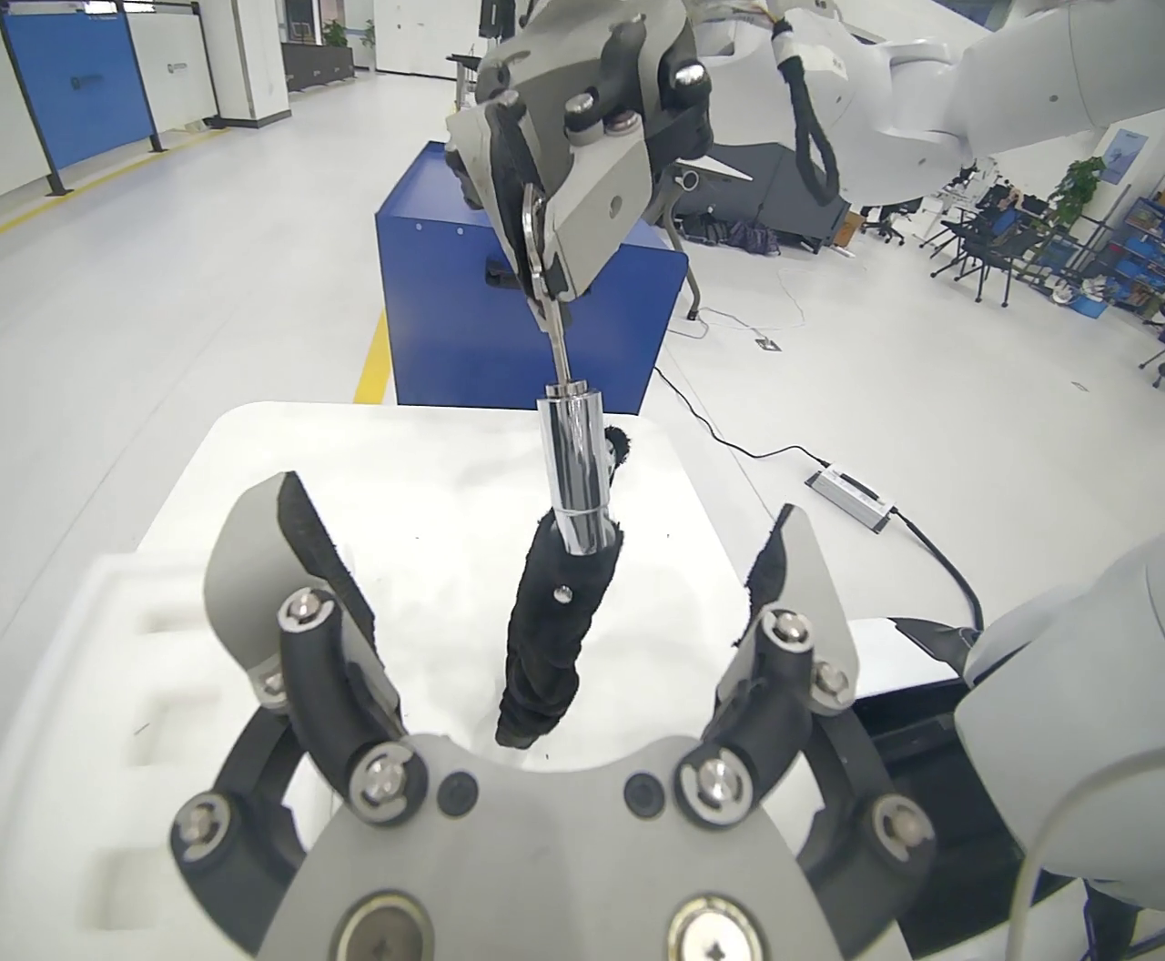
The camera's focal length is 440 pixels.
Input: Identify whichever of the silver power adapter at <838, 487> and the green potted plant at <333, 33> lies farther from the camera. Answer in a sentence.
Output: I think the green potted plant.
